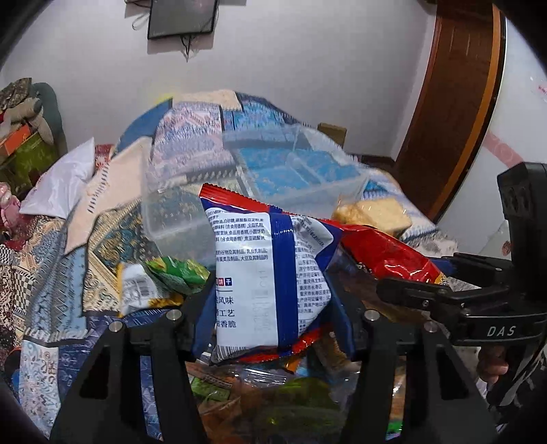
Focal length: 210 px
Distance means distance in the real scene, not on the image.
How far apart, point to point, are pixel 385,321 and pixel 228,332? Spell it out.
seven centimetres

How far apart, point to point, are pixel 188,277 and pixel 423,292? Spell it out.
seventeen centimetres

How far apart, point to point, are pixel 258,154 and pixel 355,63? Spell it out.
one hundred fifty-one centimetres

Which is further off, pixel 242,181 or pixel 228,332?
pixel 242,181

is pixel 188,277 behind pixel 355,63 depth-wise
no

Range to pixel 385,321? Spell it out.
seven centimetres

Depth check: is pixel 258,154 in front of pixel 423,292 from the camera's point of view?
no

